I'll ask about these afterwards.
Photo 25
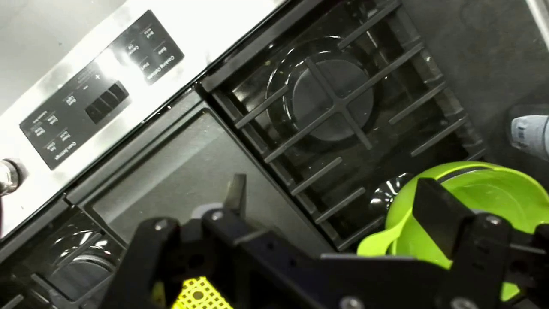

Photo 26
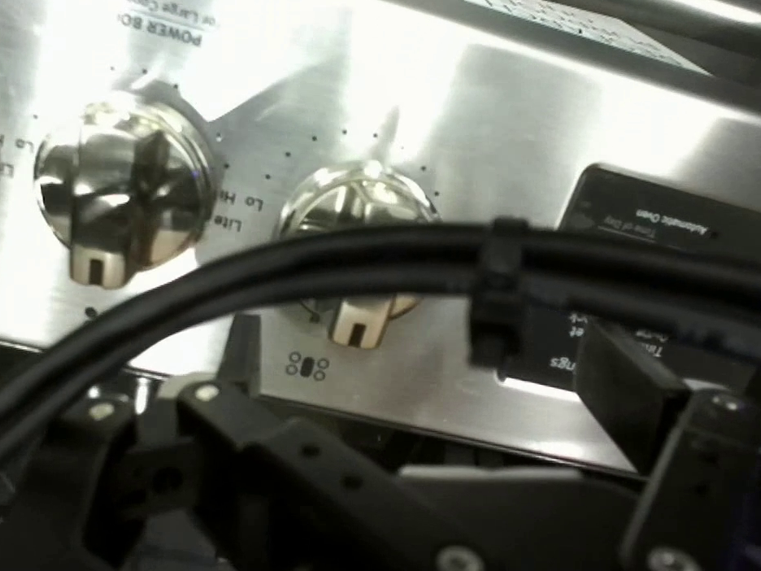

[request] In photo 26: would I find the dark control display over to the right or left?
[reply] right
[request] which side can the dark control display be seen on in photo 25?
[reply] left
